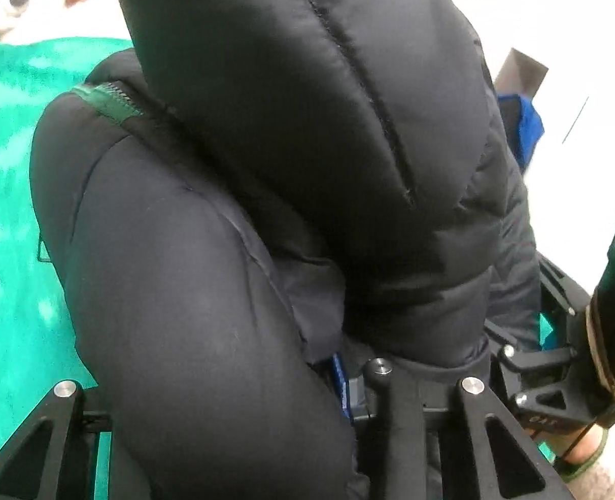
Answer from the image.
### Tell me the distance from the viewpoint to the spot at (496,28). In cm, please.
182.4 cm.

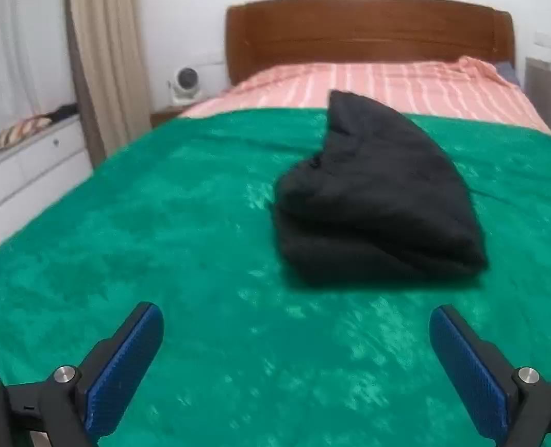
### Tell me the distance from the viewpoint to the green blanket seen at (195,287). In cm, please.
45.2 cm.

